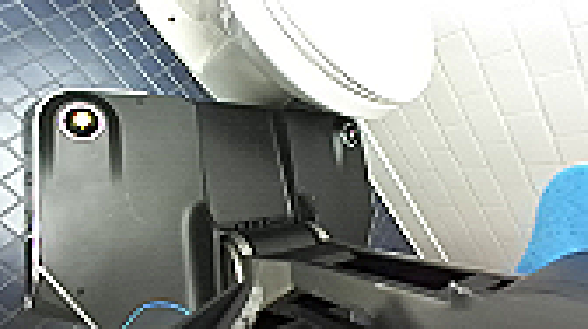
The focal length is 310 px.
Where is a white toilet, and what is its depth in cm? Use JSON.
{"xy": [337, 54], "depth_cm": 48.8}
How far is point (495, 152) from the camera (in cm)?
81.0
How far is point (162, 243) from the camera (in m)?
0.468
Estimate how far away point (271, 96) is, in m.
0.734
